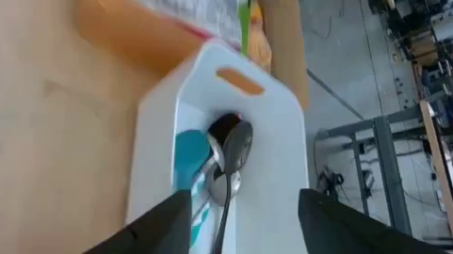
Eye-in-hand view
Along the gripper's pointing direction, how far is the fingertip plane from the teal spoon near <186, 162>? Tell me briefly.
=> Roughly 115mm.
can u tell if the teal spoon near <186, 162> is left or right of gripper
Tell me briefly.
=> Should be left.
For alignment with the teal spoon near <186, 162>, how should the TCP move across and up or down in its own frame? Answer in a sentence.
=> Go 32mm left and 35mm down.
